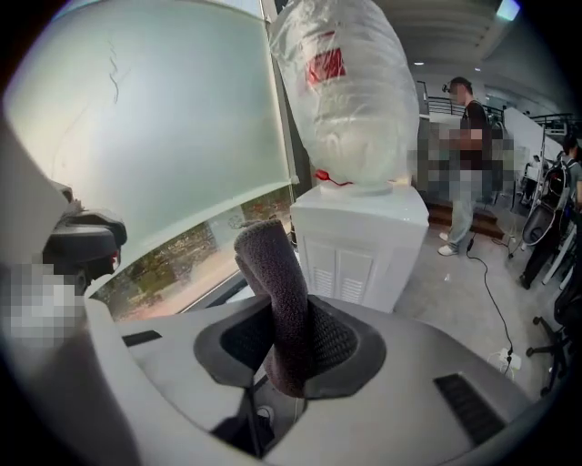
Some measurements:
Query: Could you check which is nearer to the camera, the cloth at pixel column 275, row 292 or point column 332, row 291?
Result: cloth at pixel column 275, row 292
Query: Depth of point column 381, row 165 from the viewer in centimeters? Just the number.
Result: 21.6
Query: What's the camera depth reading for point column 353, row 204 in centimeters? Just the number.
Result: 25.1
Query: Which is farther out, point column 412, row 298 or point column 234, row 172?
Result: point column 412, row 298
